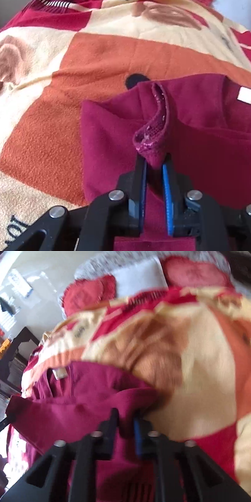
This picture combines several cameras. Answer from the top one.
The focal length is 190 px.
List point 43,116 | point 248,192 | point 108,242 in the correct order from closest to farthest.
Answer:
point 108,242 < point 248,192 < point 43,116

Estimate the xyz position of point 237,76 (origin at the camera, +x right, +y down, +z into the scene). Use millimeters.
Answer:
(175, -75, 255)

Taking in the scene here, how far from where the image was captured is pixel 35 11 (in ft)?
1.029

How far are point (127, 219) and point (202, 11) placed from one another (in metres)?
0.469

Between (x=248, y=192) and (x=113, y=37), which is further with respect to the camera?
(x=113, y=37)

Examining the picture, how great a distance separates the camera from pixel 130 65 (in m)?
0.245

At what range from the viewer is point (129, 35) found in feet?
0.918

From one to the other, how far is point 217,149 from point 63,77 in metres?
0.206

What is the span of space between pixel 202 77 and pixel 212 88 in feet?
0.070

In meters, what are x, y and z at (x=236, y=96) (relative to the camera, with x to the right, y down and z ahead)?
(0.154, -0.039, 0.230)

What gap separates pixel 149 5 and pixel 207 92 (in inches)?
9.26

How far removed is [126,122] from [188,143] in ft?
0.212

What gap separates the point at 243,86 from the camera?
22.8 cm

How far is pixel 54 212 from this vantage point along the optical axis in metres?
0.071

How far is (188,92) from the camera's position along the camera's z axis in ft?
0.747

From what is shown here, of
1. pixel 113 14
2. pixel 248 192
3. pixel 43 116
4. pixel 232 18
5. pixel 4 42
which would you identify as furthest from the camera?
pixel 232 18

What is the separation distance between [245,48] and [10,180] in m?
0.495

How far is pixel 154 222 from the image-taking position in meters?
0.146

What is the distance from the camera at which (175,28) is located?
0.290m

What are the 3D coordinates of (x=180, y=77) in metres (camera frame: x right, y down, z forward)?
(0.070, -0.061, 0.233)

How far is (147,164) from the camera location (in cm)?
10.5

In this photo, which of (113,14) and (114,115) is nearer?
(114,115)

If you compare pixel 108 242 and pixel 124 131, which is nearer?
pixel 108 242
